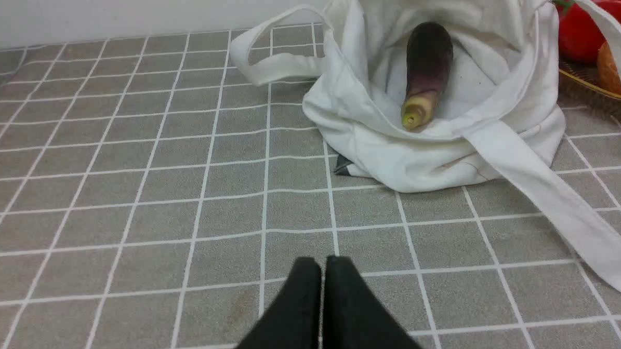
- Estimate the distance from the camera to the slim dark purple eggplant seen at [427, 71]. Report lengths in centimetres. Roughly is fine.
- 38 cm
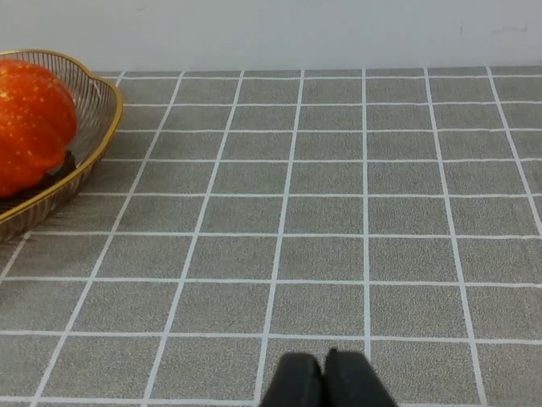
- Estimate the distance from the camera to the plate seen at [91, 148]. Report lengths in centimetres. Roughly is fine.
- 47 cm
